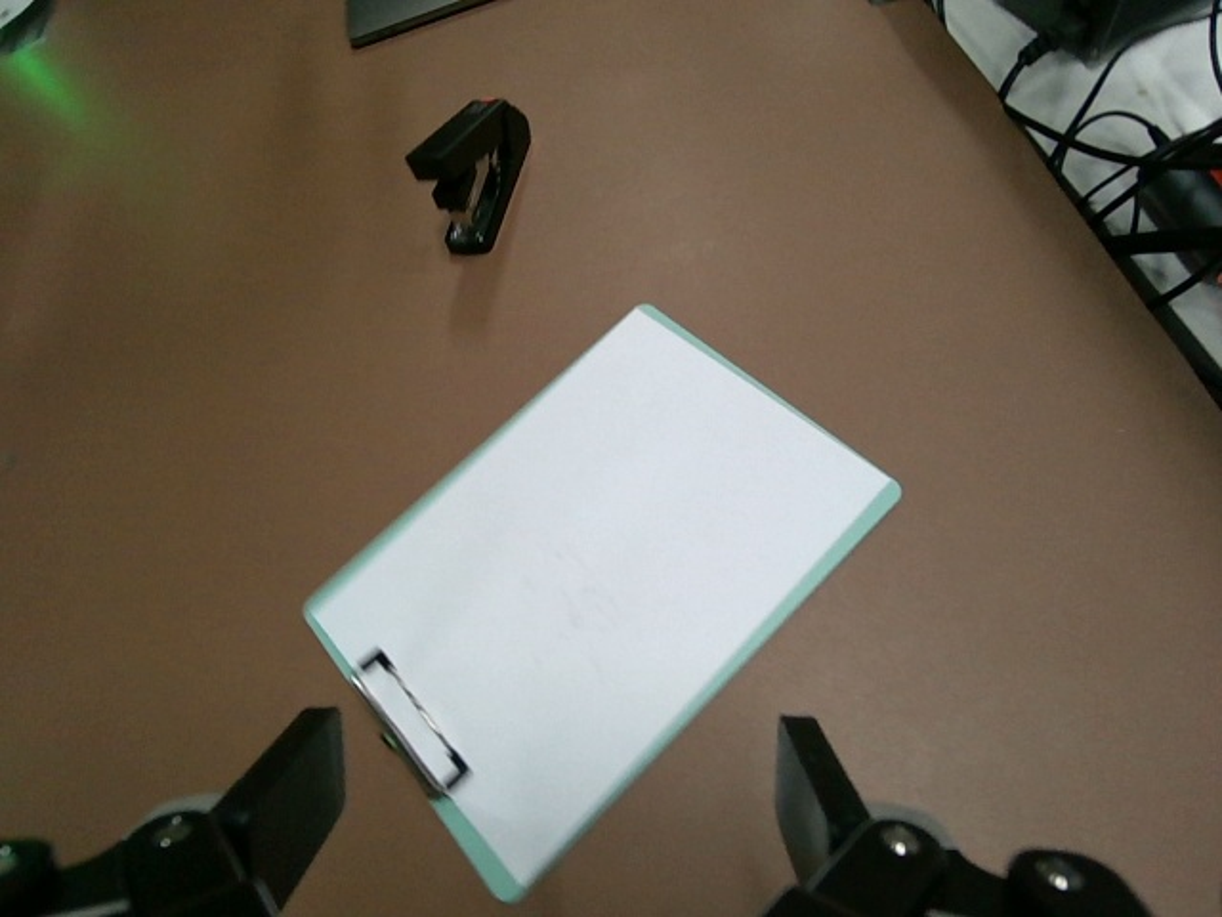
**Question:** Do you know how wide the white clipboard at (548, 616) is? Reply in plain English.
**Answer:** Close to 30.2 cm.

